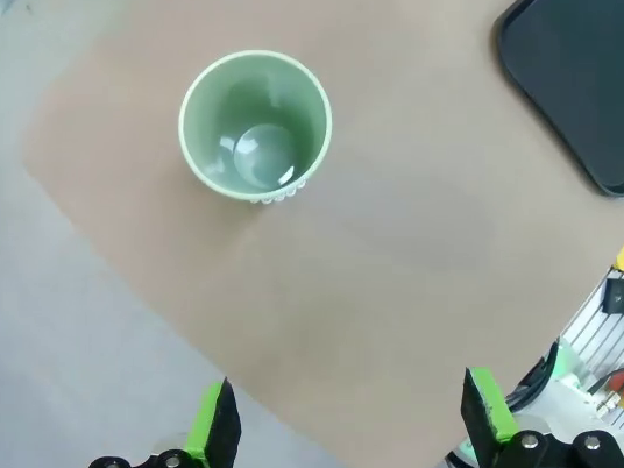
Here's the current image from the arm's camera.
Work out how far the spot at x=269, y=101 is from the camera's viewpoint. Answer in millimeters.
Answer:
323 mm
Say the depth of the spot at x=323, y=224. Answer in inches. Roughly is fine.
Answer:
16 in
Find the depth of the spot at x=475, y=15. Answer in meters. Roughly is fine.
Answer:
0.40 m
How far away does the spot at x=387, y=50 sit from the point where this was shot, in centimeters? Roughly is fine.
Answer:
39 cm
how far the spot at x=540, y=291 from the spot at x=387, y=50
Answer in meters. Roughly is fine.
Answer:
0.31 m
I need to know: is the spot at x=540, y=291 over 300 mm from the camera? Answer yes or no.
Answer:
yes
